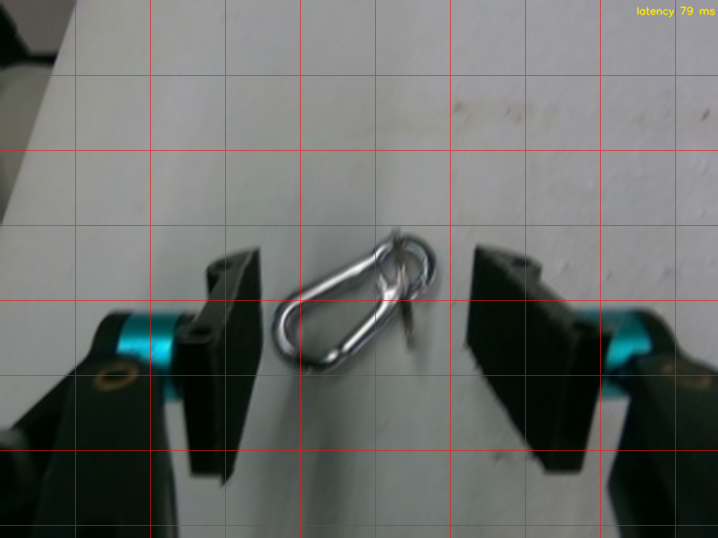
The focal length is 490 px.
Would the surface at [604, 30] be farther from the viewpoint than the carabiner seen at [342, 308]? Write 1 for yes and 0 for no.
1
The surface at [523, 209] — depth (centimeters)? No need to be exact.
about 14 cm
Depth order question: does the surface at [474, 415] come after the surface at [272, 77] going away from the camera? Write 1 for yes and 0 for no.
0
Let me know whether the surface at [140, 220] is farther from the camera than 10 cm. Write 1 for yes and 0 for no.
1
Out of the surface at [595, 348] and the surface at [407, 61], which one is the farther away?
the surface at [407, 61]
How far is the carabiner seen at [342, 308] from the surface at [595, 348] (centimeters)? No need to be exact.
about 7 cm
